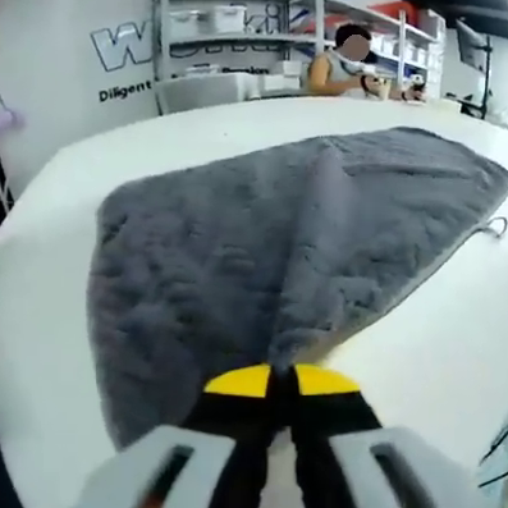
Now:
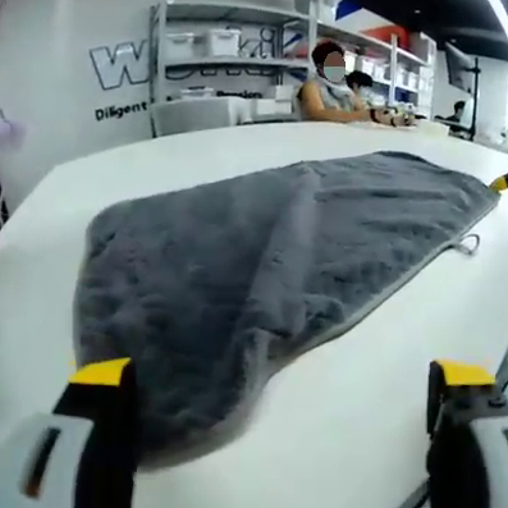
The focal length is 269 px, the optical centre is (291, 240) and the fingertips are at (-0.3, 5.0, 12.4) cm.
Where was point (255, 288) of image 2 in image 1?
[289, 273]
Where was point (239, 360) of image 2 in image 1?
[279, 355]
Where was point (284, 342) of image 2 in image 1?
[324, 333]
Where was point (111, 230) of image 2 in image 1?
[125, 212]
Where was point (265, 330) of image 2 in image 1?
[304, 321]
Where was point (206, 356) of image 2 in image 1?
[242, 352]
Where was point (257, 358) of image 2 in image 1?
[298, 352]
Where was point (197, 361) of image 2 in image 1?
[234, 358]
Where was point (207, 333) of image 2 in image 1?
[241, 326]
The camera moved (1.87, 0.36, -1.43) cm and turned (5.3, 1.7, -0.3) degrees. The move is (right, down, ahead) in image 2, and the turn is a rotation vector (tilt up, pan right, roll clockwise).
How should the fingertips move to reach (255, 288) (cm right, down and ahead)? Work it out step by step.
Same point in image 1: (289, 273)
Lens distortion: small
Corrected for the turn = (289, 273) rotated by (-5.3, -1.7, 0.3) degrees = (281, 299)
Shift in x = 281 - 255 = 26 px
Pixels from centre = 281 - 291 = -10 px
Depth = (focal length * move right - pixels from centre * move ahead) / shift = (269 * 1.87 - (-10) * (-1.43)) / 26 = (503.03 - 14.3) / 26 = 488.73 / 26 = 18.8 cm
Right of the camera = (x - centre x) * depth / focal length = (255 - 291) * 18.8 / 269 = -2.5 cm
Down from the camera = (y - centre y) * depth / focal length = (288 - 240) * 18.8 / 269 = 3.4 cm
From the fingertips = (right, down, depth) - fingertips = (-2.5, 3.4, 18.8) - (-0.3, 5.0, 12.4) = (-2.2, -1.6, 6.4) cm
Between the fingers? no
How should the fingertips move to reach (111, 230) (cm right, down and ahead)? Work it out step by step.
Same point in image 1: (125, 212)
Lens distortion: too large to triangulate
Estimated depth ~ 23.8 cm
Right of the camera ~ -18.9 cm
Down from the camera ~ -1.0 cm
From the fingertips = (right, down, depth) - fingertips = (-18.9, -1.0, 23.8) - (-0.3, 5.0, 12.4) = (-18.6, -6.0, 11.4) cm
Between the fingers? no
